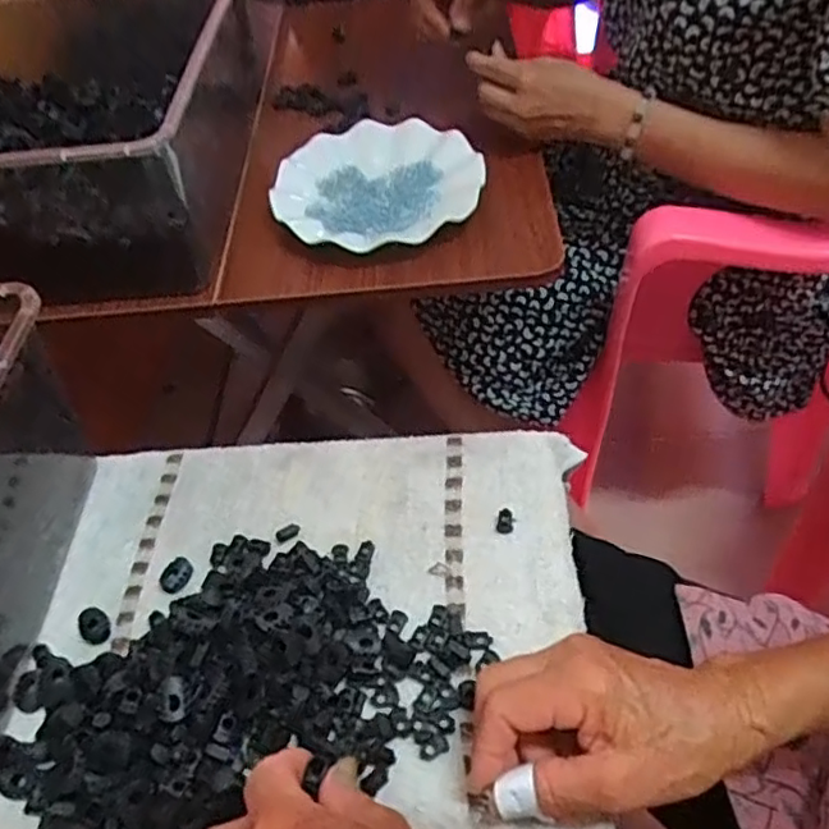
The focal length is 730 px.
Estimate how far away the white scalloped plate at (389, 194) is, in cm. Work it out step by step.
Edge pixels: (269, 204), (485, 166)
True size ≈ 19.7 cm
Size in pixels = √((485 − 269)² + (204 − 166)²) = 219 px
Depth = focal length × true size / size in pixels = 730 × 19.7 / 219 = 65.7 cm
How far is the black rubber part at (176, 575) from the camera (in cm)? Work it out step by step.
Edge pixels: (189, 561), (163, 591)
True size ≈ 2.5 cm
Size in pixels = √((189 − 163)² + (591 − 561)²) = 40 px
Depth = focal length × true size / size in pixels = 730 × 2.5 / 40 = 45.6 cm
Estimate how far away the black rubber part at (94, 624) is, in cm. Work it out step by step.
Edge pixels: (94, 607), (94, 645)
True size ≈ 2.4 cm
Size in pixels = 645 − 607 = 38 px
Depth = focal length × true size / size in pixels = 730 × 2.4 / 38 = 46.1 cm
